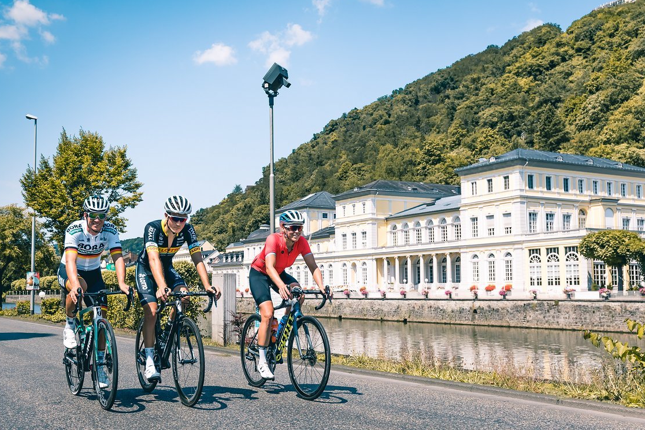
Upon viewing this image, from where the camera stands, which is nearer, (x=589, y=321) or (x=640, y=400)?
(x=640, y=400)

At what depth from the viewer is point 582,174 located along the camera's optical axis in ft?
225

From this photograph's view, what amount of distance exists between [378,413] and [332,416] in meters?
0.53

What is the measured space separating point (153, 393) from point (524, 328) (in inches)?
1630

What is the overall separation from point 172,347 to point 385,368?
5.19m

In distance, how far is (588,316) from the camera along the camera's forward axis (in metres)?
42.5

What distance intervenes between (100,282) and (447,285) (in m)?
64.6

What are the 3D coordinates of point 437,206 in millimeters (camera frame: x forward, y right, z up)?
(79148, 13350, 1040)

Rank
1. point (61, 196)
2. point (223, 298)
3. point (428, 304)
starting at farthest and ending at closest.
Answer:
point (428, 304) → point (61, 196) → point (223, 298)

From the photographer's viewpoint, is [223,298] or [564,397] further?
[223,298]

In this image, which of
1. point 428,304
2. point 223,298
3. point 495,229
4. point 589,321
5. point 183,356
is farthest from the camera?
point 495,229

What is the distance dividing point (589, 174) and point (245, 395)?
2667 inches

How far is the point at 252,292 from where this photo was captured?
8.30m

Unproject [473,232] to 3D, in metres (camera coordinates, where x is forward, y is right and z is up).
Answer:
(68.96, 15.32, -1.73)

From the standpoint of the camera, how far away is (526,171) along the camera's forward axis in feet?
212

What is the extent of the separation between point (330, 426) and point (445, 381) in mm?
3827

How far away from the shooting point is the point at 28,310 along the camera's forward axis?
36879 millimetres

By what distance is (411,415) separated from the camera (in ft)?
22.7

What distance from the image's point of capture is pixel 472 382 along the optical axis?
9.92 metres

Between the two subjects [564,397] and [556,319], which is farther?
[556,319]

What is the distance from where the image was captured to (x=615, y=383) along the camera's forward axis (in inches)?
355

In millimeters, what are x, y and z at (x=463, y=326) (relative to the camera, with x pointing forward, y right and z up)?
(49111, 10202, -8075)

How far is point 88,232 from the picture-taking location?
793cm
